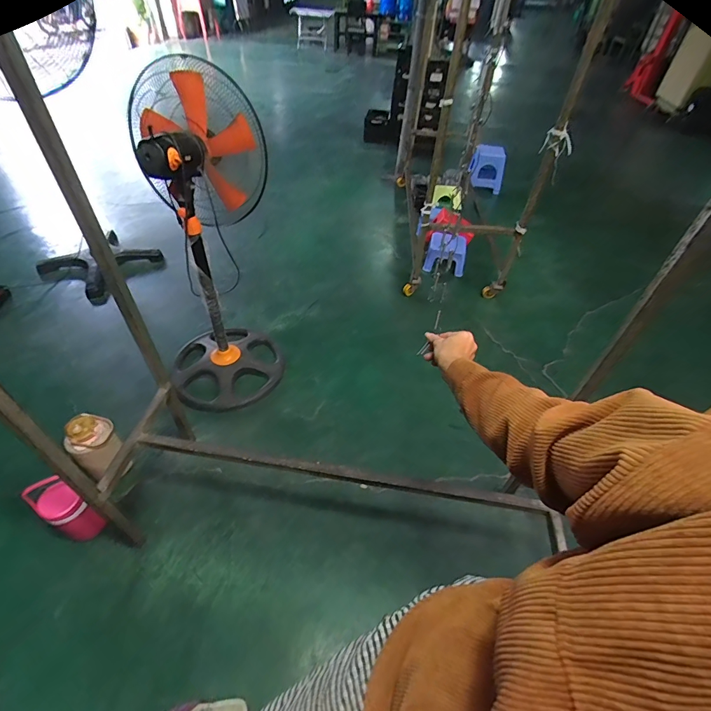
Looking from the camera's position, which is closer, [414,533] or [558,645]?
[558,645]

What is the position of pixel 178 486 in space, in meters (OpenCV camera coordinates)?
(-0.616, 0.456, 1.348)

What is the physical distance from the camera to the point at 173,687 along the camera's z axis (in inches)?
39.36

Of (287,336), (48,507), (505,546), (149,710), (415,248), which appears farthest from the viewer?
(415,248)

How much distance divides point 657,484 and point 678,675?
7.8cm

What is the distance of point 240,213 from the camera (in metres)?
1.356

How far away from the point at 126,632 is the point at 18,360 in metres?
1.250

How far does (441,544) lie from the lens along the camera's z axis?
4.297 ft

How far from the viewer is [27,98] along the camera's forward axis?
0.663 meters

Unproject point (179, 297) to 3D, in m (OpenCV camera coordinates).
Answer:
(-1.037, -0.342, 2.278)

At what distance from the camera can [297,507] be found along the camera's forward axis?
53.19 inches

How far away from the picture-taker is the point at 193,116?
1.186 m

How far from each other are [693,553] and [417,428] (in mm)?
1331

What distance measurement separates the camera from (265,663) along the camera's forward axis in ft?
3.364

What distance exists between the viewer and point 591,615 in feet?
0.635

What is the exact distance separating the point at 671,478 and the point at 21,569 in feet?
5.217

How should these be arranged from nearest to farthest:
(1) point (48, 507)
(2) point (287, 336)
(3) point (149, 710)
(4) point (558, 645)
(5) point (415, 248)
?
(4) point (558, 645)
(3) point (149, 710)
(1) point (48, 507)
(2) point (287, 336)
(5) point (415, 248)

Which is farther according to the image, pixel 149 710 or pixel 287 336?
pixel 287 336

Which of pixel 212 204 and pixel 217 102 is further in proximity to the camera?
pixel 212 204

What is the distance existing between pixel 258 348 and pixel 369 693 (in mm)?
1477

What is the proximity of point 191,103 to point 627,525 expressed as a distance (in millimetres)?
1435

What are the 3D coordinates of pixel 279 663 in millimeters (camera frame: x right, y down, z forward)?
(-201, 814, 1025)

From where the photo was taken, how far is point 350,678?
44.9 cm
